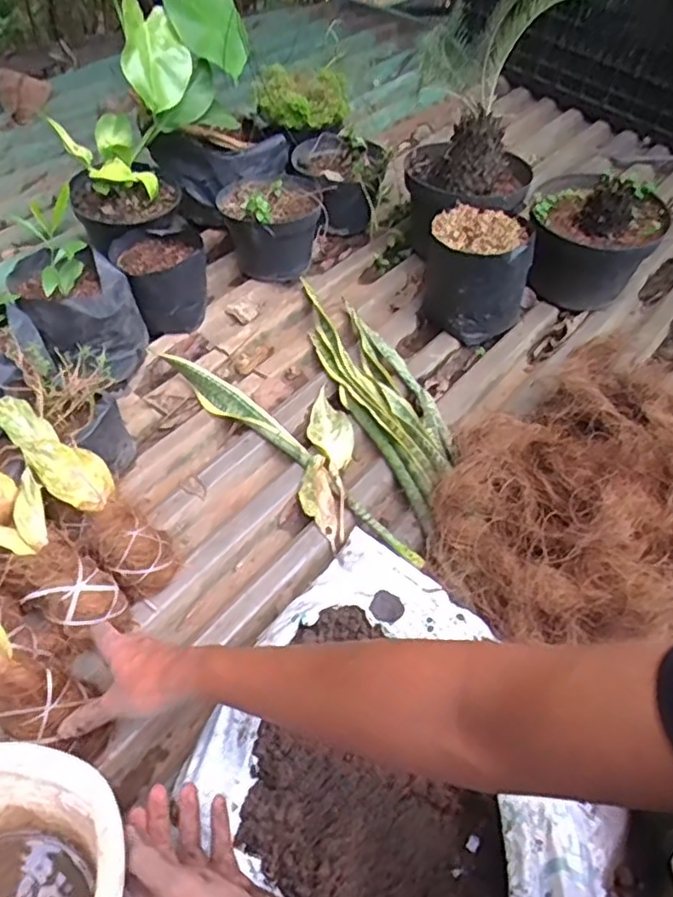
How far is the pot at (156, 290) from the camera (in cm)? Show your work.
Opposite edges: (138, 228), (193, 331)
Actual size ≈ 18.8 cm
Size in the image = √((193 - 138)² + (331 - 228)²) = 117 px
Focal length ≈ 640 px
Distance = focal length · actual size / size in the image = 640 · 18.8 / 117 = 102.8 cm
